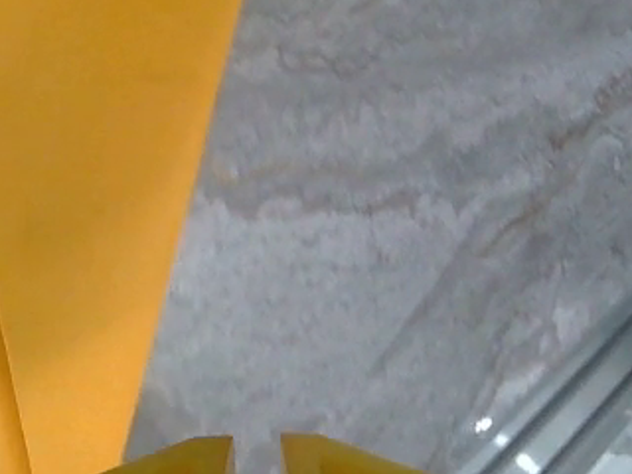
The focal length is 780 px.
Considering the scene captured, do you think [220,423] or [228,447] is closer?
[228,447]

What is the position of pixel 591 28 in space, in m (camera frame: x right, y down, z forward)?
(0.076, -0.058, 0.219)

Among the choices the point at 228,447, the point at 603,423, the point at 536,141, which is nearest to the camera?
the point at 228,447

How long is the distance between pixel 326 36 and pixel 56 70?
0.056m

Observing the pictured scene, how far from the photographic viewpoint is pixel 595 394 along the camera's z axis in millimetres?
306

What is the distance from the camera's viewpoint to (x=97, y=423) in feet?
0.411

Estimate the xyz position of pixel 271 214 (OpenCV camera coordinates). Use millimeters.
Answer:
(-8, -4, 143)

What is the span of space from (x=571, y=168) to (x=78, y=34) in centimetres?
17.0

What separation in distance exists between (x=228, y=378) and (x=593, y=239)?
15.9cm

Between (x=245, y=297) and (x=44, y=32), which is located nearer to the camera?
(x=44, y=32)

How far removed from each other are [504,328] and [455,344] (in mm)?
27

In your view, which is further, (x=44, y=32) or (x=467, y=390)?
(x=467, y=390)

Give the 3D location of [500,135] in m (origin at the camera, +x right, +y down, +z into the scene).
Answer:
(0.046, -0.026, 0.197)

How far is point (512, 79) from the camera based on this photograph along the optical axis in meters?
0.194

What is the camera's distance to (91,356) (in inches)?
4.73

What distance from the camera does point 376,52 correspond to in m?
0.152

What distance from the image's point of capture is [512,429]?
254 millimetres

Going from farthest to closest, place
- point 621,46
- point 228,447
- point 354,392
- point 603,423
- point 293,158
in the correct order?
point 603,423, point 621,46, point 354,392, point 293,158, point 228,447

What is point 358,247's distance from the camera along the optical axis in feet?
0.543

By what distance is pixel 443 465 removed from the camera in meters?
0.224

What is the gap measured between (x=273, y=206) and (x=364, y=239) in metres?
0.031

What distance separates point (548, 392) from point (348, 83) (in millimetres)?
161

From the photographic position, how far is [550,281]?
0.804 ft
